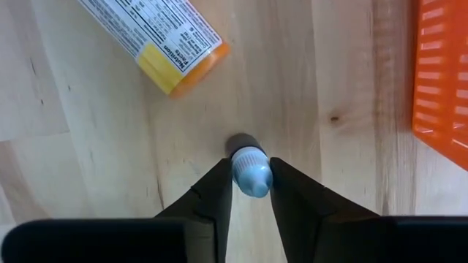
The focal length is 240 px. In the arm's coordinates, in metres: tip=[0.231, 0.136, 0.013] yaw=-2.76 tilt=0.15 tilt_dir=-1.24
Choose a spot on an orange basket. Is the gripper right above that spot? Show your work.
Orange basket: at (441, 81)
Going straight down, the gripper lands at: (255, 170)
Offset right in the image ~ 0.084 m
Offset up in the image ~ 0.040 m
Image right, in the arm's axes = (cos(yaw), sin(yaw)) = (cos(-2.76), sin(-2.76)) = (-0.928, -0.372)
Image up, in the arm's axes = (-sin(yaw), cos(yaw)) = (0.372, -0.928)
Move = offset right * image right + offset up * image up = 0.084 * (-0.928, -0.372) + 0.040 * (0.372, -0.928) = (-0.063, -0.068) m
Goal = tip + move = (0.231, 0.136) + (-0.063, -0.068) = (0.168, 0.068) m
Length of the move = sqrt((-0.063)**2 + (-0.068)**2) = 0.093 m
Lined up (within 0.02 m)? 0.093 >= 0.02, so no
